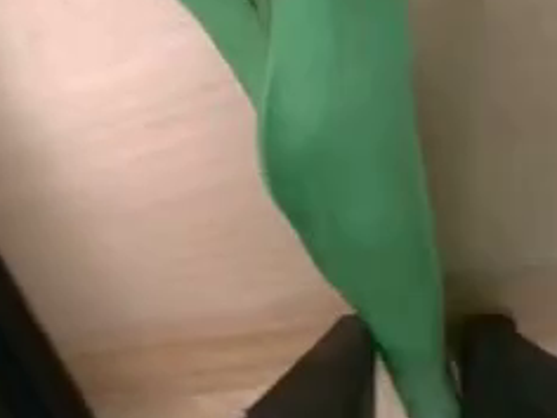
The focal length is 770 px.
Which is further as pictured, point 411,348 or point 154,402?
point 154,402

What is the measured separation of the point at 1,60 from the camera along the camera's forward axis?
4.37 inches

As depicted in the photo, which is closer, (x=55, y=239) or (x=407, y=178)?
(x=407, y=178)

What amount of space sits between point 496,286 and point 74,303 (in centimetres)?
6.7

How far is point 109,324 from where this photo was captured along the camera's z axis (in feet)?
0.408

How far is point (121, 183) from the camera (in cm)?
11.2

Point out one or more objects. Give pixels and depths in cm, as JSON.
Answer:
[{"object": "loose green stem", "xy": [338, 149], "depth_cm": 8.6}]

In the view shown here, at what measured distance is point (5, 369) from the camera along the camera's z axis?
0.125 m

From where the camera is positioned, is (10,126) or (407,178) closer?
(407,178)

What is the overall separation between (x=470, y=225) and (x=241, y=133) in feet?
0.105

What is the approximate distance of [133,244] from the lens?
11.6 centimetres

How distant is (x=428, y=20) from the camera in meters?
0.087

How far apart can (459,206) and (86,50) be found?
0.053 meters

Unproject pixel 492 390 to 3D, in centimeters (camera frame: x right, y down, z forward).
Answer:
(2.4, 2.1, 8.4)

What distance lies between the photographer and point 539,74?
0.085m

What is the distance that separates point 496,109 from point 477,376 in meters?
0.032

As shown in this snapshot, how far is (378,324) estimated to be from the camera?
0.096 metres

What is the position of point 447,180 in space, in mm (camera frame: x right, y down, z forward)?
(21, -4, 95)
